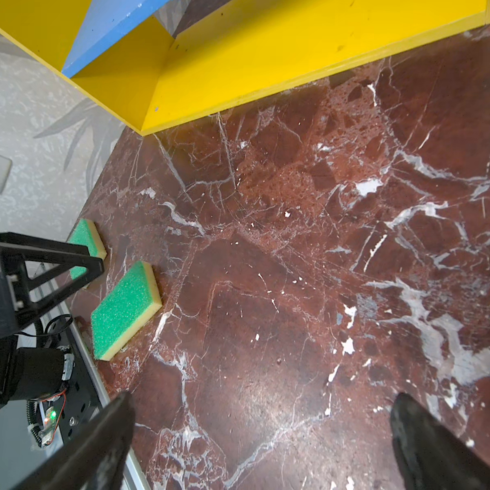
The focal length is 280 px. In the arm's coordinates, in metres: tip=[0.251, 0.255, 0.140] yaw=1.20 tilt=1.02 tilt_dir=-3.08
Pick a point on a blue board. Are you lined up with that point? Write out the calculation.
Blue board: pixel (112, 17)
Where the gripper would land, going straight down: (363, 390)
Error right in the image ~ -0.184 m
Error up in the image ~ 0.369 m
Image right, in the arm's axes = (cos(yaw), sin(yaw)) = (cos(1.20), sin(1.20)) = (0.362, 0.932)
Image up, in the arm's axes = (-sin(yaw), cos(yaw)) = (-0.932, 0.362)
Move = error right * image right + error up * image up = -0.184 * (0.362, 0.932) + 0.369 * (-0.932, 0.362) = (-0.411, -0.038) m
Goal = tip + move = (0.251, 0.255) + (-0.411, -0.038) = (-0.160, 0.217) m
Distance to move = sqrt((-0.411)**2 + (-0.038)**2) = 0.413 m
Lined up (within 0.02 m)? 0.413 >= 0.02, so no
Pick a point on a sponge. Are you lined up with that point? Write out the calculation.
Sponge: pixel (132, 303)
Where the gripper would land, going straight down: (363, 390)
Error right in the image ~ -0.265 m
Error up in the image ~ 0.091 m
Image right, in the arm's axes = (cos(yaw), sin(yaw)) = (cos(1.20), sin(1.20)) = (0.362, 0.932)
Image up, in the arm's axes = (-sin(yaw), cos(yaw)) = (-0.932, 0.362)
Move = error right * image right + error up * image up = -0.265 * (0.362, 0.932) + 0.091 * (-0.932, 0.362) = (-0.181, -0.214) m
Goal = tip + move = (0.251, 0.255) + (-0.181, -0.214) = (0.070, 0.041) m
Distance to move = sqrt((-0.181)**2 + (-0.214)**2) = 0.280 m
Lined up (within 0.02 m)? 0.280 >= 0.02, so no
